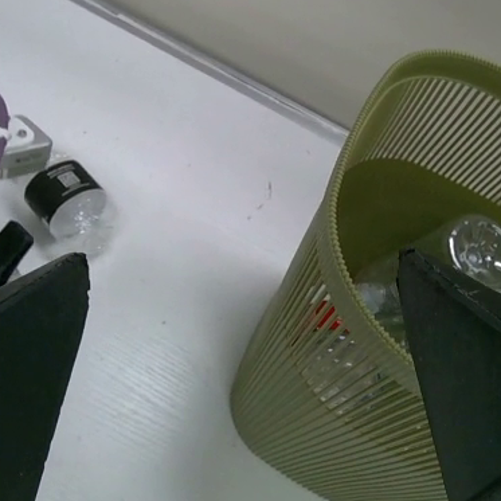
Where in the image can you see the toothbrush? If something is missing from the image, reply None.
None
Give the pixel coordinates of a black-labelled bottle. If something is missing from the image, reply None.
<69, 200>
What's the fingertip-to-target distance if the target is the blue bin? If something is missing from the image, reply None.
None
